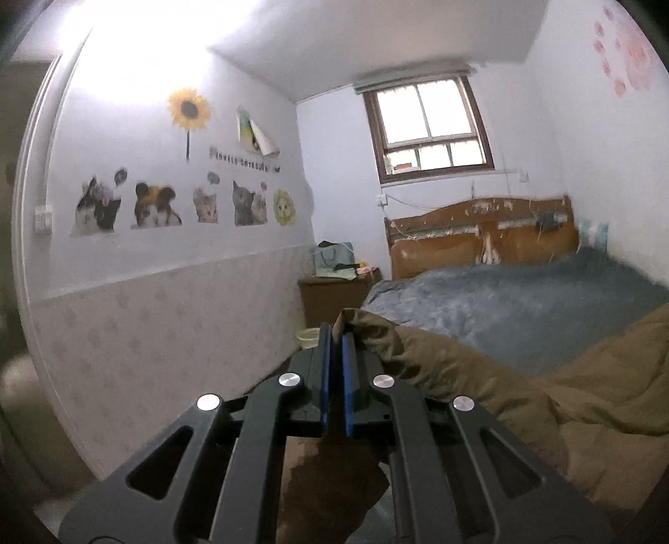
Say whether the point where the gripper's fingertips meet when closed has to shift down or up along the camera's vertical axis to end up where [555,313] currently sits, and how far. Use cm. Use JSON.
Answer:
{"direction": "down", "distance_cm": 15.9}

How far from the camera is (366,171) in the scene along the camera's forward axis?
2.30 meters

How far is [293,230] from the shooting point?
223.8 centimetres

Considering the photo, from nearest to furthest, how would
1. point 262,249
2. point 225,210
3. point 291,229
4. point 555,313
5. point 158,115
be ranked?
point 555,313 → point 158,115 → point 225,210 → point 262,249 → point 291,229

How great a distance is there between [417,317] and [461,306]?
0.25 metres

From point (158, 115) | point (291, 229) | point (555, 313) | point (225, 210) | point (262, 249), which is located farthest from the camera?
point (291, 229)

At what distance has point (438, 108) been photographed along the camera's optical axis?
201.6 centimetres

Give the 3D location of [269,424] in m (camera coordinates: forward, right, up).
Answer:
(0.060, -0.019, -0.042)

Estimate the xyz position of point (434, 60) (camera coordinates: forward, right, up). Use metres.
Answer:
(1.807, 0.953, 2.040)

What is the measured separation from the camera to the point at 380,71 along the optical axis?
202.8 cm

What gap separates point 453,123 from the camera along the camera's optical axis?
6.501 ft

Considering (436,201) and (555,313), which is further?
(436,201)

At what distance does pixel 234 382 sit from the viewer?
142.9cm

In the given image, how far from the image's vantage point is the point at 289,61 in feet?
5.61

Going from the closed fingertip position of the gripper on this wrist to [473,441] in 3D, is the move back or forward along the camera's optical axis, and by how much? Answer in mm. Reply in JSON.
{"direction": "back", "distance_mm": 80}

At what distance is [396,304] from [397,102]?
6.595 feet

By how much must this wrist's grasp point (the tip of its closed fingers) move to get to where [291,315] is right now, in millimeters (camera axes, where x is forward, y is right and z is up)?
(1932, -375, -348)

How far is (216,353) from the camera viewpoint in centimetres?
134.7

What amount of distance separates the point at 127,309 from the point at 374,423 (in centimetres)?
127.6

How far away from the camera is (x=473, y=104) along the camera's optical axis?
182.3 cm

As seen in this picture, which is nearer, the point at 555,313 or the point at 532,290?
the point at 555,313

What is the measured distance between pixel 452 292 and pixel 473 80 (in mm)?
2085

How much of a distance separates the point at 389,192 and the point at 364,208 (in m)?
0.27

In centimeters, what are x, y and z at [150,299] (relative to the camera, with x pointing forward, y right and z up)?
(101.3, -90.6, -15.5)

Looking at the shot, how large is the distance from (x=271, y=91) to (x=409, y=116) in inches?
53.47

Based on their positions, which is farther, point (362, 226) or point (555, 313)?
point (362, 226)

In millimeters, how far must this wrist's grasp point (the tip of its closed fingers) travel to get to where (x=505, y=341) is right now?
855
